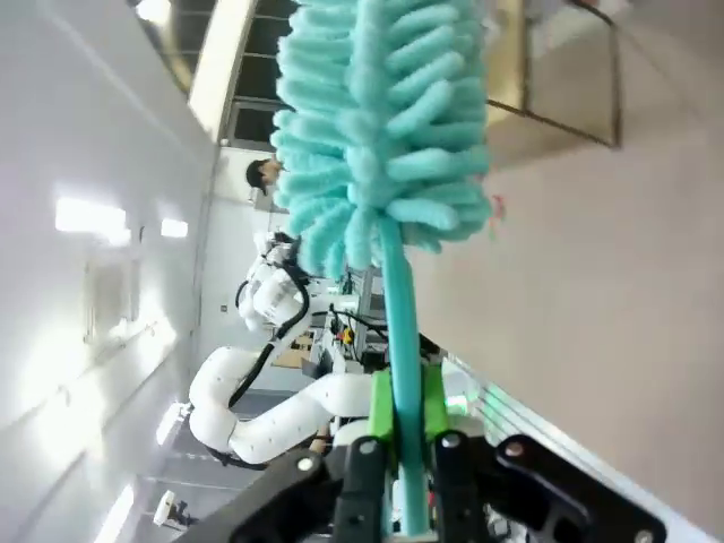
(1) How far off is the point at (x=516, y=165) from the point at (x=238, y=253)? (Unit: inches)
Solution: 216.7 in
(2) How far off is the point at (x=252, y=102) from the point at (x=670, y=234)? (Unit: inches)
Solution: 229.1 in
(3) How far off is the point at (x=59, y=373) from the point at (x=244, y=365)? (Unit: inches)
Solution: 73.8 in
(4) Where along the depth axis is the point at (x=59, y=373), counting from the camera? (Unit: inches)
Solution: 81.2 in
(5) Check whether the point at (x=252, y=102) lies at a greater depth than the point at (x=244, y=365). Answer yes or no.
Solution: yes
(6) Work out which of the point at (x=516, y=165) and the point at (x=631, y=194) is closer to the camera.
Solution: the point at (x=631, y=194)
